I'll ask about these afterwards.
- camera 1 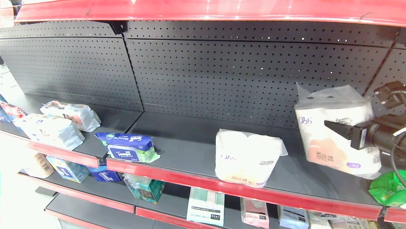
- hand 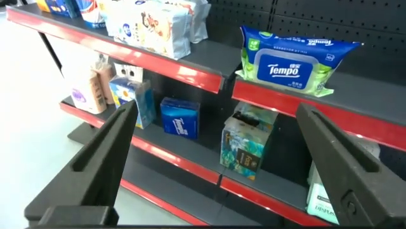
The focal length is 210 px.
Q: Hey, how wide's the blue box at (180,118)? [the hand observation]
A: About 15.9 cm.
